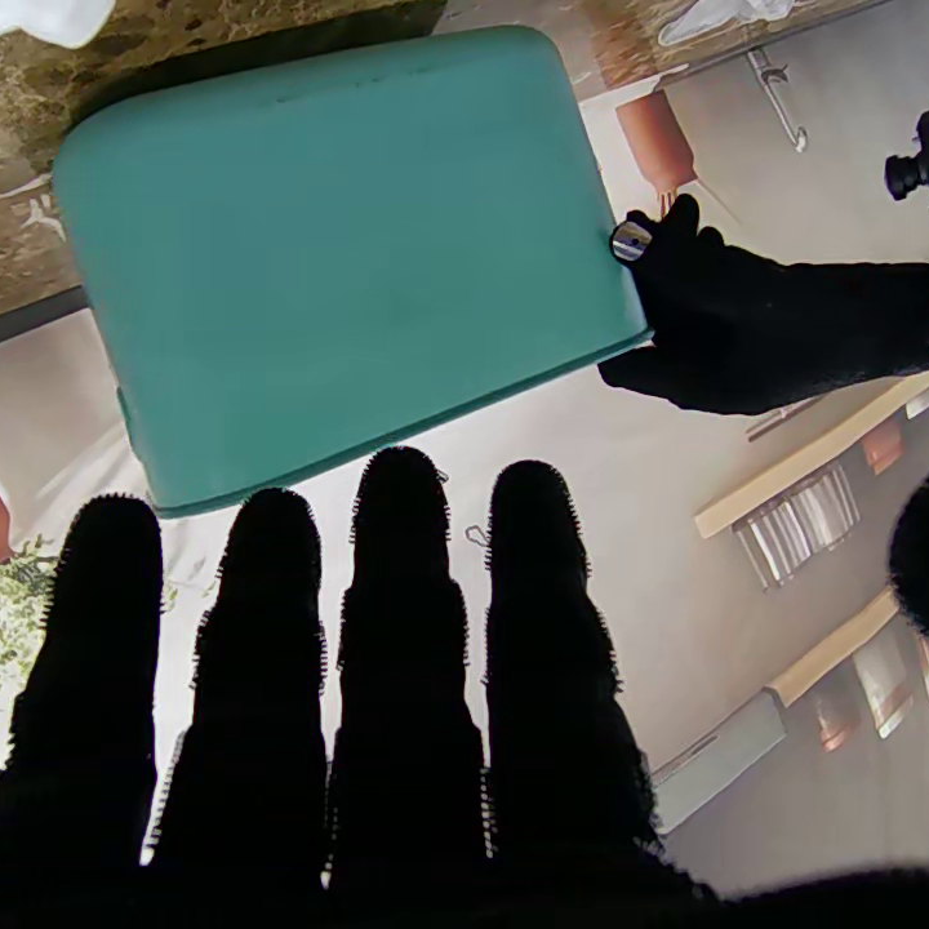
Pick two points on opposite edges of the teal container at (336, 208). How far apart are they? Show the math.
Physical size: about 20.7 cm
Edge pixels: (99, 327), (598, 173)
Apparent size = sqrt((598 - 99)^2 + (327 - 173)^2) = 522 px
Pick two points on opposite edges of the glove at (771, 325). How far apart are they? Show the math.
Physical size: about 12.3 cm
Edge pixels: (638, 288), (922, 369)
Apparent size = sqrt((922 - 638)^2 + (369 - 288)^2) = 295 px
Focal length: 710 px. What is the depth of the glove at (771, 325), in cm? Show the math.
Depth = focal length * physical size / apparent size = 710 * 12.3 / 295 = 29.6 cm
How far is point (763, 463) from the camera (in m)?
0.767
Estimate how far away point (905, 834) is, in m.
0.827
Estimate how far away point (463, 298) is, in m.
0.266
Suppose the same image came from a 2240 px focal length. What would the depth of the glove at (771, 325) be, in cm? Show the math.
Depth = focal length * physical size / apparent size = 2240 * 12.3 / 295 = 93.4 cm
